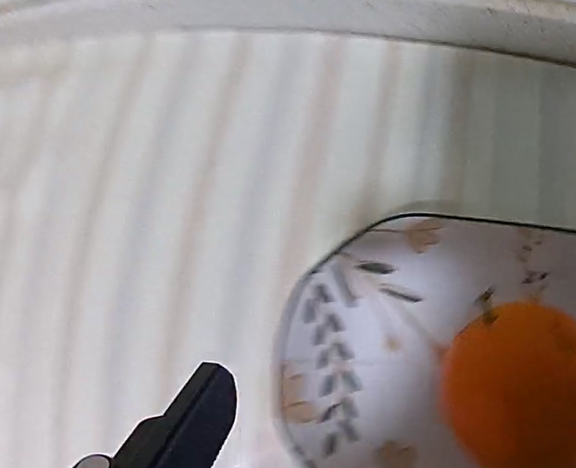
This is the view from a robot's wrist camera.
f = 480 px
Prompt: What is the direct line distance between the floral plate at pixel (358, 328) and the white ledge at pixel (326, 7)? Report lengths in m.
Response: approx 0.187 meters

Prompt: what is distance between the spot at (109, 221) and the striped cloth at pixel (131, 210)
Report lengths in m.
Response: Just about 0.017 meters.

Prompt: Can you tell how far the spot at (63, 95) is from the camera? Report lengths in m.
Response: Roughly 0.328 meters.

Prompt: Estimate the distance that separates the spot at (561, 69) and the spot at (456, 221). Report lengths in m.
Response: I get 0.137 meters.

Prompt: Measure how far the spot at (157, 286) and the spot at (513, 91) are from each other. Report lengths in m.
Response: About 0.243 meters.

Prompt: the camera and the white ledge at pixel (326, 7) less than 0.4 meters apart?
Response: yes

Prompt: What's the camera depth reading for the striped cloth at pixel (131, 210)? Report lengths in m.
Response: Its depth is about 0.291 meters.

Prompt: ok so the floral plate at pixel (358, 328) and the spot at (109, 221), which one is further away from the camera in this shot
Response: That would be the spot at (109, 221).

